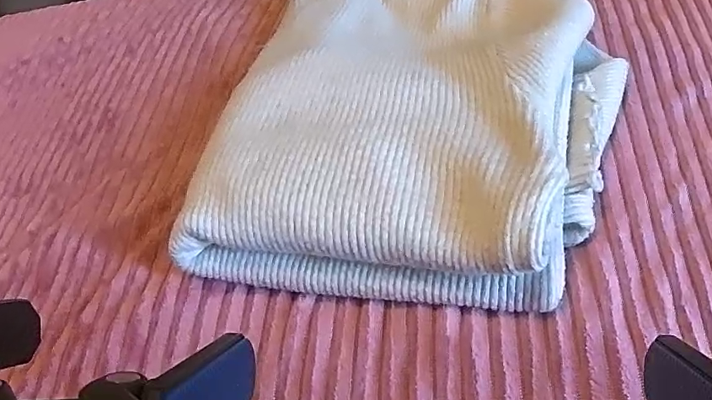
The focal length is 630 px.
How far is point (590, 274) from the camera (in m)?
0.28
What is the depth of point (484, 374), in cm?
24.5
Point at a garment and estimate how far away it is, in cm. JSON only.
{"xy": [389, 151], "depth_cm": 27.5}
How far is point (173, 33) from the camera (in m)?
0.46
